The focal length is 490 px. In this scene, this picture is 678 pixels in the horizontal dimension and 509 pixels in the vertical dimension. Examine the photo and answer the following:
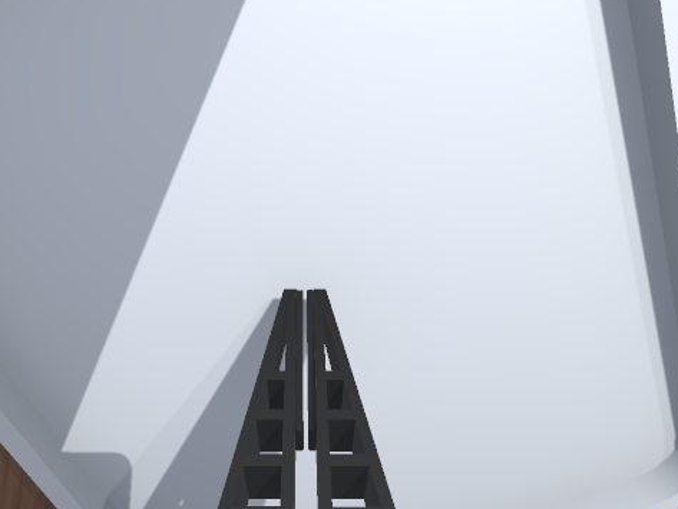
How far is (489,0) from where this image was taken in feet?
0.38

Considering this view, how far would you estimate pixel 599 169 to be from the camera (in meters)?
0.14

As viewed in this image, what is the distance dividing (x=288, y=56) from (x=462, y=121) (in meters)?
0.05

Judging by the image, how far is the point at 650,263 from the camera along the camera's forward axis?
0.495 ft

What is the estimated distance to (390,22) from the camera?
113mm

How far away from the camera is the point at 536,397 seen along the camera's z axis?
0.17 meters

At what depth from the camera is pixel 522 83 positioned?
124 mm

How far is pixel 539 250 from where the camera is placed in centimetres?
14.4

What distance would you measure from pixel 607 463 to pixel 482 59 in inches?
5.77

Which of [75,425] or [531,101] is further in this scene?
[75,425]

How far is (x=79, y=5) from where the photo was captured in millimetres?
101

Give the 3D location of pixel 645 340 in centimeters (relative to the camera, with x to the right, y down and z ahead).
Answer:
(9.4, 2.6, 16.3)

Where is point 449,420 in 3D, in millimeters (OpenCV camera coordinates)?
(35, 53, 166)

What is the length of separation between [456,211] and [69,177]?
0.331 ft

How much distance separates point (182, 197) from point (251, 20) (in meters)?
0.05

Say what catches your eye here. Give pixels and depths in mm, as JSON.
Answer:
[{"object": "tray", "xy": [297, 135], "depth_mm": 121}]
